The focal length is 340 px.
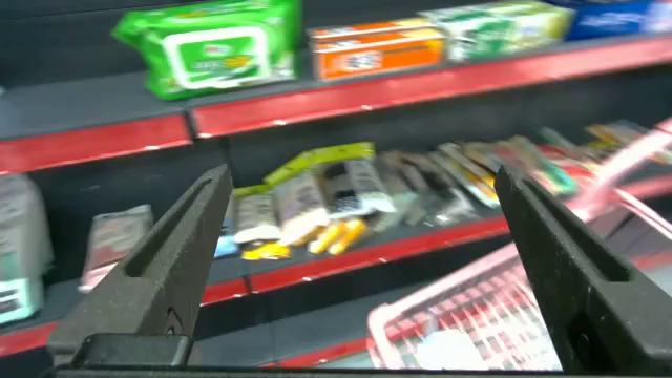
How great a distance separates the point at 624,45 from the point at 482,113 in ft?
1.308

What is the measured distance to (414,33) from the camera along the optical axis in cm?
49.2

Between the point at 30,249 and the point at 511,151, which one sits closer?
the point at 30,249

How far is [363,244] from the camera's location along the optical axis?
0.782 metres

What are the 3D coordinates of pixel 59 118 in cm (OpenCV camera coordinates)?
(-35.9, -9.4, 44.6)

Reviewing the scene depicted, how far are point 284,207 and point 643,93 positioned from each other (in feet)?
3.787

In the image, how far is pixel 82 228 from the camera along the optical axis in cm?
85.2

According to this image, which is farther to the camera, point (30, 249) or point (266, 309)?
point (266, 309)

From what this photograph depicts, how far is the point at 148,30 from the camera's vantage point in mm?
399

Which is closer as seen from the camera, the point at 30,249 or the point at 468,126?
the point at 30,249

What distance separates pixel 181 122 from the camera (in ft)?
1.496

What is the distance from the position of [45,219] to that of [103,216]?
12.5 centimetres

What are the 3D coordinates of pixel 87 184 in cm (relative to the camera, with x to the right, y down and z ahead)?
(-58.4, -1.3, 80.9)

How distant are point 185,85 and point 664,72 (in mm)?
1330

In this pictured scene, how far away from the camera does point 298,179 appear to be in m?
0.865

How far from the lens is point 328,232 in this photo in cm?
76.2

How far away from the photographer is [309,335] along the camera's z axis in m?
1.040
